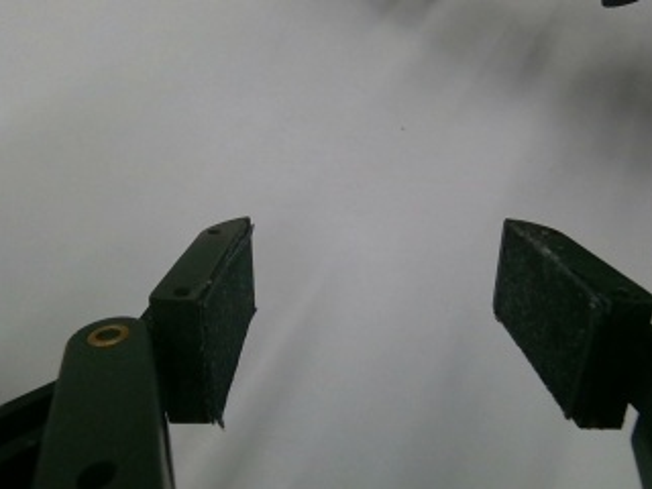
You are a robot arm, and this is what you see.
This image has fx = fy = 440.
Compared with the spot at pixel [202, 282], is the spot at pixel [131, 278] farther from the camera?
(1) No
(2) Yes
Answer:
(2)
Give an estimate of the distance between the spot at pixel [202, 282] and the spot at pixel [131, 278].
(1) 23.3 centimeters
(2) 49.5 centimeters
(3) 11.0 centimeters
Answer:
(3)
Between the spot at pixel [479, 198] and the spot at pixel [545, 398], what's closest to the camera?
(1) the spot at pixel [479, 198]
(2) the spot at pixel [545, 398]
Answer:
(2)
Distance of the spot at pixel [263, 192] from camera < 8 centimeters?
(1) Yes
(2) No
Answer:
(2)
